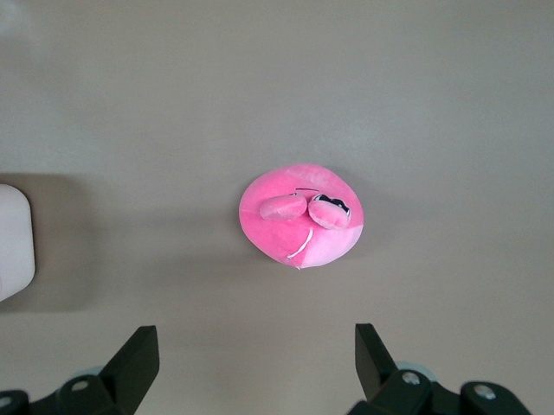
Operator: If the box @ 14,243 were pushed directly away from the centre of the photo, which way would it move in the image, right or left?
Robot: Left.
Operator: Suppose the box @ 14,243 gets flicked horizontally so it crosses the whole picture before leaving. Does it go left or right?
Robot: Right.
